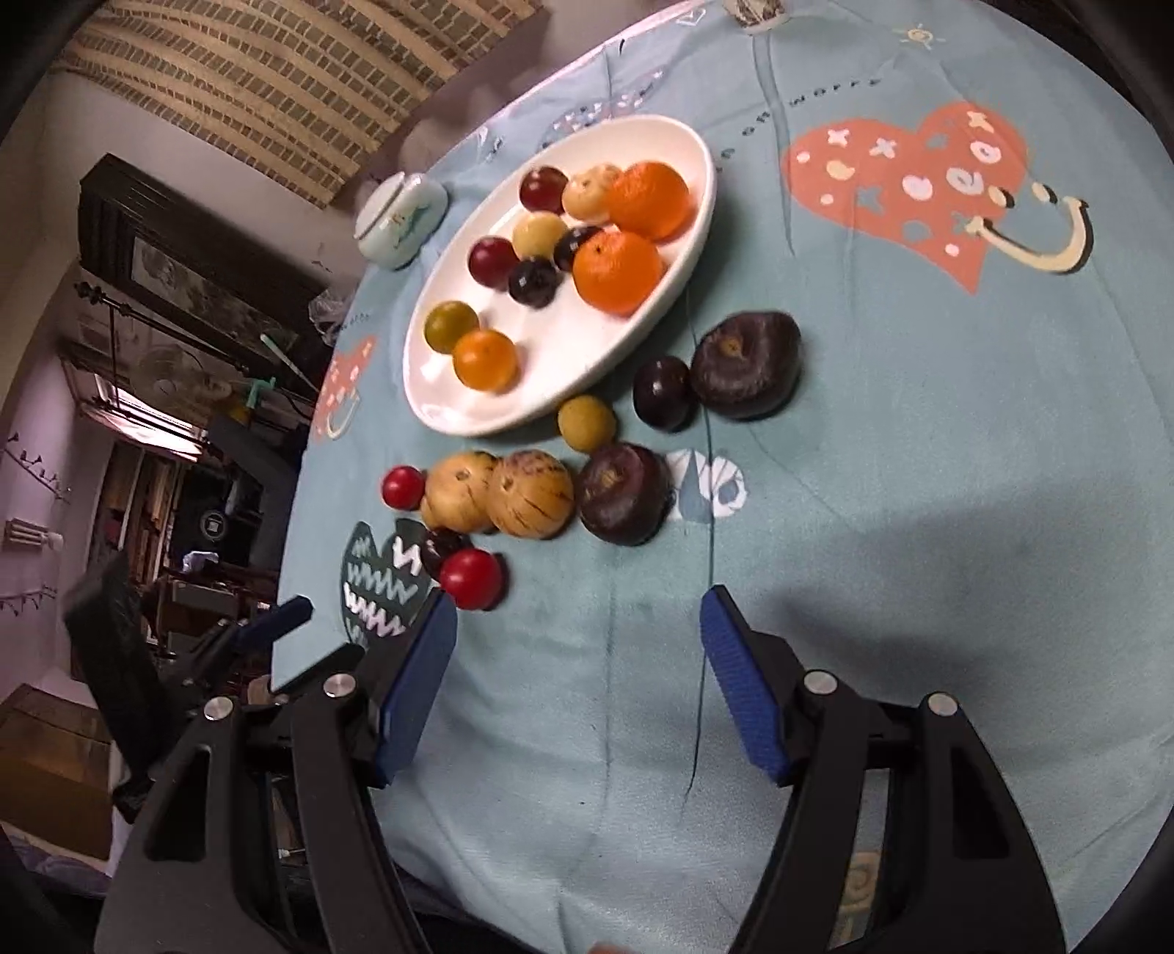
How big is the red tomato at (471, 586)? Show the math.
Physical span ≈ 3.1 cm
Edges: (471, 547), (471, 609)
Apparent span = 609 - 547 = 62 px
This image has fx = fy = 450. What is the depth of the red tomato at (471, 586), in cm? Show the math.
Depth = focal length · physical span / apparent span = 450 · 3.1 / 62 = 22.5 cm
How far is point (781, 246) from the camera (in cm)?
17.9
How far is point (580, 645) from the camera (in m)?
0.185
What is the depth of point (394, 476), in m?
0.290
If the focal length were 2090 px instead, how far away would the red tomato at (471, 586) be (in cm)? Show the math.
Depth = focal length · physical span / apparent span = 2090 · 3.1 / 62 = 104.5 cm
